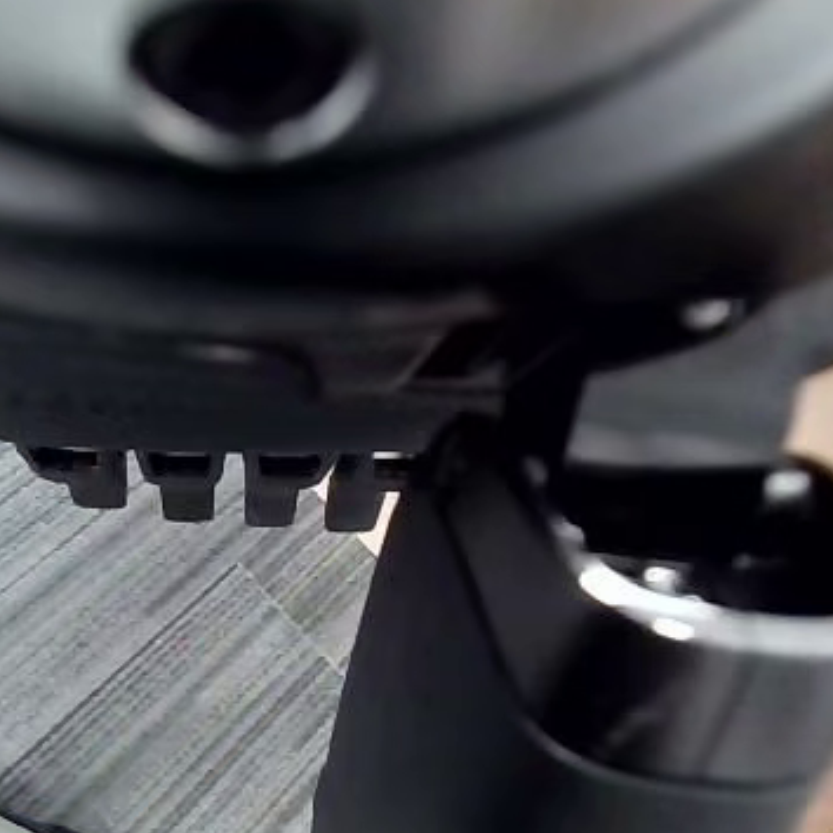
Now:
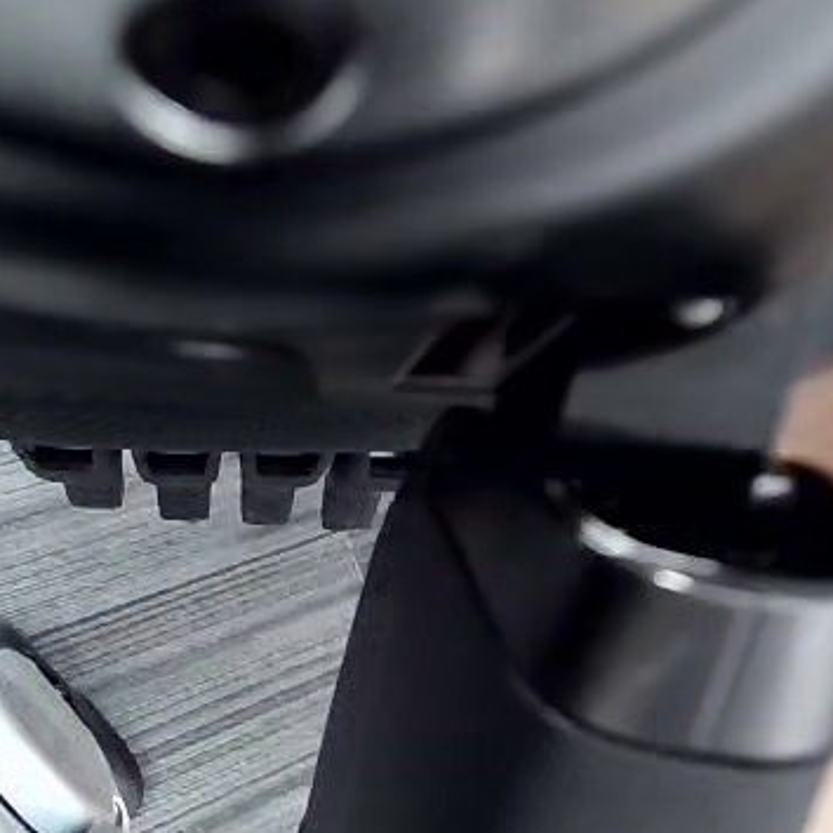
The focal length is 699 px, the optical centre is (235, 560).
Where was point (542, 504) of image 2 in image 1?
on the gripper
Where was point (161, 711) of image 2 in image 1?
[136, 807]
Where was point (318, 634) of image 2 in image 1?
[255, 668]
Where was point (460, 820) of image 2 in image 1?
on the gripper
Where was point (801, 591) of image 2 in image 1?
on the gripper
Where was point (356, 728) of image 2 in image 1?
on the gripper
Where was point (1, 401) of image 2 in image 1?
on the gripper
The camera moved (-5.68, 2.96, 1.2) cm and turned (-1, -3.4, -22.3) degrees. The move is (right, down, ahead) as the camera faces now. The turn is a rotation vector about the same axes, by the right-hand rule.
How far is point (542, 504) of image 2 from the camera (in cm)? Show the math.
Same point in image 1: it moves with the camera, so can't triangulate
Depth: about 4.5 cm
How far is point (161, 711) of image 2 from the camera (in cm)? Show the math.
Same point in image 1: (136, 807)
Lens distortion: small
With the camera's turn undone = (136, 807) rotated by (1, 3.4, 22.3) degrees = (95, 744)
Disparity in x = 95 - 161 = -66 px
Pixels from centre = 95 - 235 = -140 px
Depth = (focal length * move right - pixels from centre * move ahead) / disparity = (699 * (-5.68) - (-140) * 1.2) / (-66) = (-3970.32 - (-168)) / (-66) = -3802.32 / (-66) = 57.6 cm
